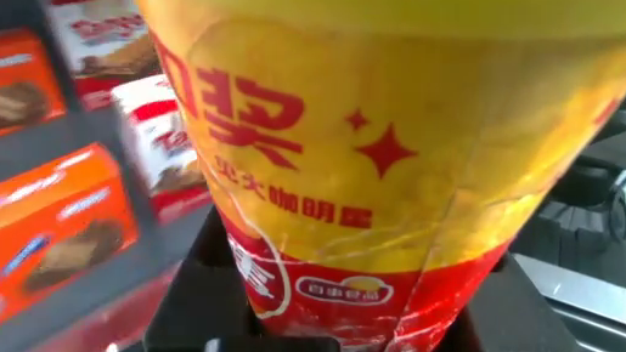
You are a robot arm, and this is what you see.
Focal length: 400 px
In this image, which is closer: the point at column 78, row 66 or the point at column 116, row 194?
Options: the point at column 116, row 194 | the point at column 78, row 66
the point at column 116, row 194
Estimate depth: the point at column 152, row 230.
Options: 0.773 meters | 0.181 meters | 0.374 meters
0.374 meters
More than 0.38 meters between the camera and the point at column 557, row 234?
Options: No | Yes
Yes
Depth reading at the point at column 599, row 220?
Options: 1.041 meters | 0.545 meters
0.545 meters
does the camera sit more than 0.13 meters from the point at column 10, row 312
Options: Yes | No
Yes
